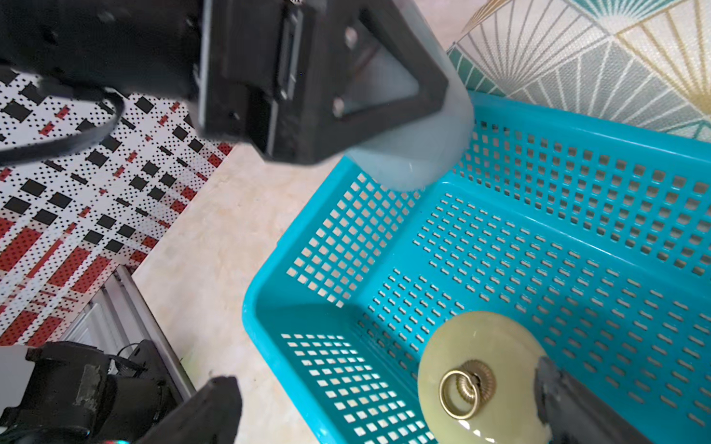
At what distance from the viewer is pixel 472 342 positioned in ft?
0.63

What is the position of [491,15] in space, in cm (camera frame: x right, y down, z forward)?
(11.3, -16.0, 25.7)

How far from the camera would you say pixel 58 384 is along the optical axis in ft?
1.07

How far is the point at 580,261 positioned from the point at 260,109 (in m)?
0.28

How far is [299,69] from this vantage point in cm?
10.7

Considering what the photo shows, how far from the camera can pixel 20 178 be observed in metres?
0.51

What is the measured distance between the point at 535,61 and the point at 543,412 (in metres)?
0.23

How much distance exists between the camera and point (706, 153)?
16.7 centimetres

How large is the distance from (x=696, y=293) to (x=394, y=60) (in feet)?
0.90

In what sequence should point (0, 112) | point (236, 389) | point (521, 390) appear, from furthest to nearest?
point (0, 112) → point (521, 390) → point (236, 389)

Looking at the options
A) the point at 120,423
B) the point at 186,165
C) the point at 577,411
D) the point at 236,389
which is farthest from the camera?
the point at 186,165

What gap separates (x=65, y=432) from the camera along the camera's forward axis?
12.72 inches

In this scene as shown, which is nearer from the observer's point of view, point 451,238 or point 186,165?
point 451,238

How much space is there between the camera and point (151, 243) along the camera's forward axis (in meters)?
0.66

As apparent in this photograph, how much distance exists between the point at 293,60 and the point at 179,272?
1.708ft

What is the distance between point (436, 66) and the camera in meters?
0.14

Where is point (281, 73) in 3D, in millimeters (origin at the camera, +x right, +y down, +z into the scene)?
(-24, -47, 110)

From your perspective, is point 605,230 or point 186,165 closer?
point 605,230

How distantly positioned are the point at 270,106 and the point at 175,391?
1.408 feet

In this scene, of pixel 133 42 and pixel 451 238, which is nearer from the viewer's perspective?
pixel 133 42

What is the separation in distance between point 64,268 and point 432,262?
2.027 feet

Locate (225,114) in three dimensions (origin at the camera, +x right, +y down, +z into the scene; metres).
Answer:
(-0.042, -0.033, 0.111)

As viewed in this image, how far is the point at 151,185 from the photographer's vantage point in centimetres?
62.8
